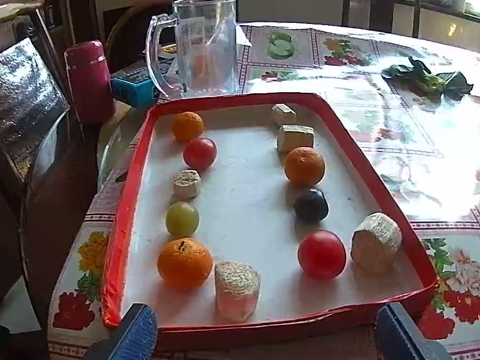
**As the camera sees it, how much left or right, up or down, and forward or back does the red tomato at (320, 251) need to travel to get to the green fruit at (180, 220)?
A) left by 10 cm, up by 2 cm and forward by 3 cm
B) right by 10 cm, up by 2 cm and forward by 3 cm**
A

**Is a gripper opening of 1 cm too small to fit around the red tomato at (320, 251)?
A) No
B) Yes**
B

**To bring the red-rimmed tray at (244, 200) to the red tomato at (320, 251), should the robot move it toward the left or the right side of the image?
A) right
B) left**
A

